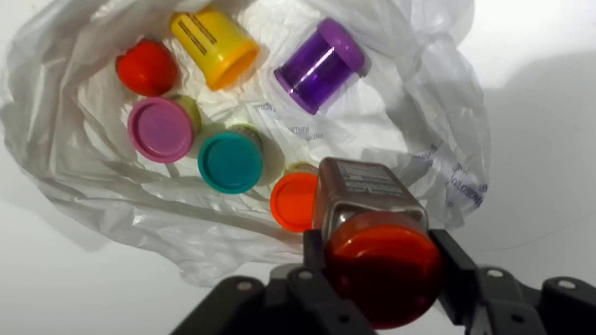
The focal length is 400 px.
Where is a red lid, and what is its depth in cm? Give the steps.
Pixel: (382, 255)
Edges: (350, 219), (420, 316)
Apparent size = sqrt((420 - 350)^2 + (316 - 219)^2) = 120 px
Real size: about 4.3 cm
Depth = focal length * real size / apparent size = 400 * 4.3 / 120 = 14.3 cm
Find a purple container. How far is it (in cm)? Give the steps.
Pixel: (327, 59)
Edges: (290, 96), (350, 37)
Apparent size = sqrt((350 - 290)^2 + (96 - 37)^2) = 84 px
Real size: about 5.9 cm
Depth = focal length * real size / apparent size = 400 * 5.9 / 84 = 28.1 cm
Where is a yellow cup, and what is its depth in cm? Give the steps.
Pixel: (222, 50)
Edges: (191, 57), (238, 26)
Apparent size = sqrt((238 - 191)^2 + (57 - 26)^2) = 56 px
Real size: about 4.1 cm
Depth = focal length * real size / apparent size = 400 * 4.1 / 56 = 29.3 cm
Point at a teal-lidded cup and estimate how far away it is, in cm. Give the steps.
Pixel: (229, 160)
Edges: (230, 127), (230, 194)
Apparent size = 194 - 127 = 67 px
Real size: about 5.3 cm
Depth = focal length * real size / apparent size = 400 * 5.3 / 67 = 31.6 cm
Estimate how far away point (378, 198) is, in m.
0.166
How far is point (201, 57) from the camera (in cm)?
29.3
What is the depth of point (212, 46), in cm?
28.8
